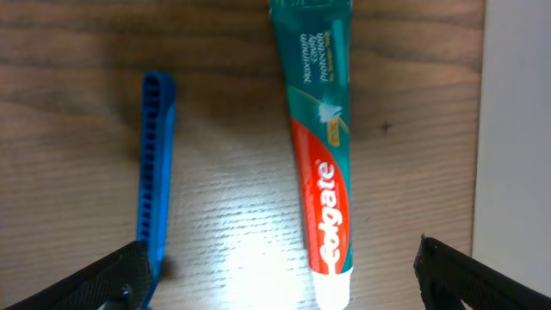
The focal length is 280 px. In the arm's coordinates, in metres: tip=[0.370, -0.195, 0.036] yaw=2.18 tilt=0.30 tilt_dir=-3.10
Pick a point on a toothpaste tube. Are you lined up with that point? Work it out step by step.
Toothpaste tube: pixel (311, 21)
Going straight down, the gripper lands at: (261, 206)
Gap right in the picture ~ 0.019 m
Gap up in the picture ~ 0.082 m
Picture right, in the arm's axes = (cos(yaw), sin(yaw)) = (cos(2.18), sin(2.18)) = (-0.572, 0.820)
Picture up, in the arm's axes = (-sin(yaw), cos(yaw)) = (-0.820, -0.572)
Move = gap right * picture right + gap up * picture up = 0.019 * (-0.572, 0.820) + 0.082 * (-0.820, -0.572) = (-0.078, -0.031) m
Target = tip + move = (0.370, -0.195) + (-0.078, -0.031) = (0.292, -0.226) m
Distance to move = sqrt((-0.078)**2 + (-0.031)**2) = 0.084 m
Lined up (within 0.02 m)? 0.084 >= 0.02, so no
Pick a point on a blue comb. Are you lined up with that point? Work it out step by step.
Blue comb: pixel (159, 89)
Going straight down, the gripper lands at: (261, 206)
Gap right in the picture ~ -0.041 m
Gap up in the picture ~ 0.055 m
Picture right, in the arm's axes = (cos(yaw), sin(yaw)) = (cos(2.18), sin(2.18)) = (-0.572, 0.820)
Picture up, in the arm's axes = (-sin(yaw), cos(yaw)) = (-0.820, -0.572)
Move = gap right * picture right + gap up * picture up = -0.041 * (-0.572, 0.820) + 0.055 * (-0.820, -0.572) = (-0.022, -0.065) m
Target = tip + move = (0.370, -0.195) + (-0.022, -0.065) = (0.348, -0.260) m
Distance to move = sqrt((-0.022)**2 + (-0.065)**2) = 0.069 m
Lined up (within 0.02 m)? 0.069 >= 0.02, so no
